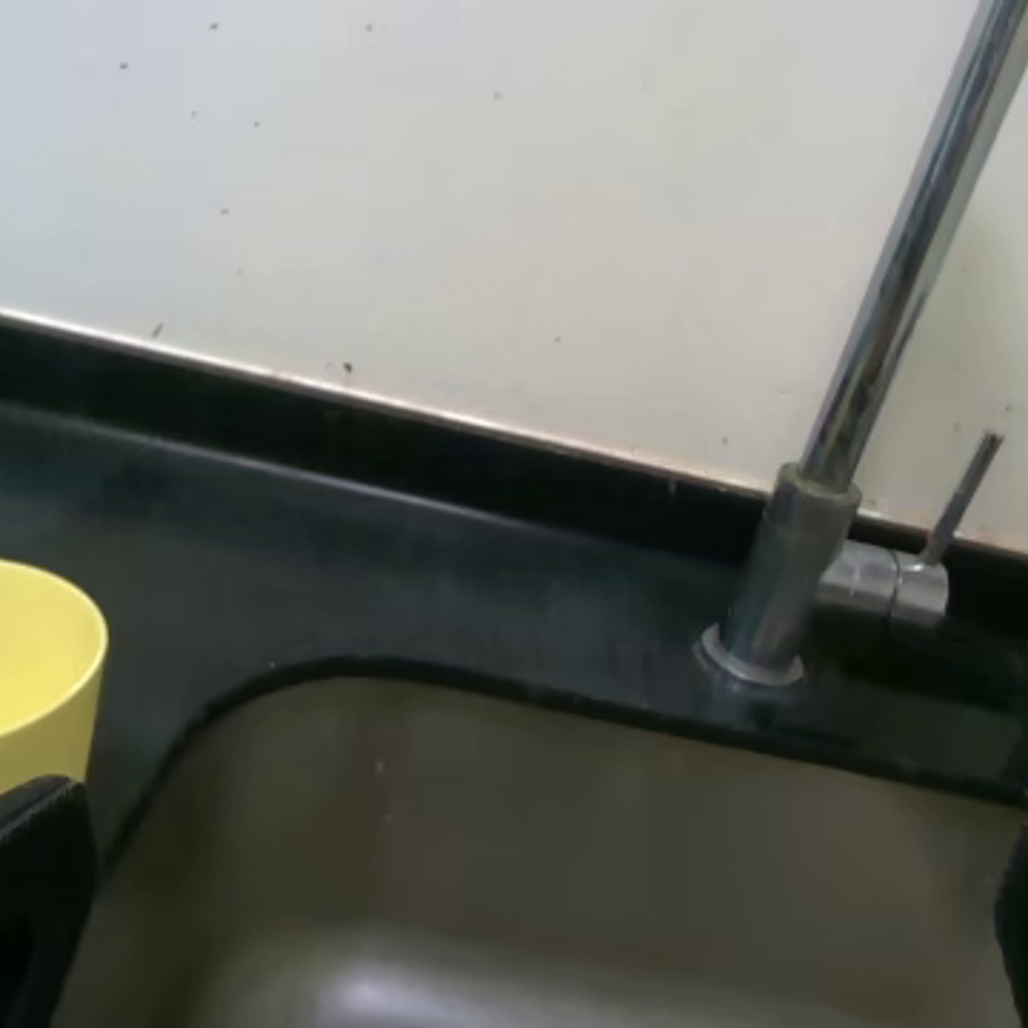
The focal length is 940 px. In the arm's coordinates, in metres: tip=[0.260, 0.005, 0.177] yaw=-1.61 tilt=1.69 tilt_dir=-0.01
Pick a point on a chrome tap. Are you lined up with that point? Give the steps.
Chrome tap: pixel (866, 372)
Going straight down, the gripper lands: below the image
Offset right in the image ≈ 0.117 m
Offset up in the image ≈ 0.308 m
Image right, in the arm's axes = (cos(yaw), sin(yaw)) = (cos(-1.61), sin(-1.61)) = (-0.039, -0.999)
Image up, in the arm's axes = (-sin(yaw), cos(yaw)) = (0.999, -0.039)
Move = offset right · image right + offset up · image up = 0.117 · (-0.039, -0.999) + 0.308 · (0.999, -0.039) = (0.303, -0.129) m
Goal = tip + move = (0.260, 0.005) + (0.303, -0.129) = (0.563, -0.124) m
Distance to move = √(0.303² + (-0.129)²) = 0.329 m
Lined up (within 0.02 m)? 0.329 ≥ 0.02, so no
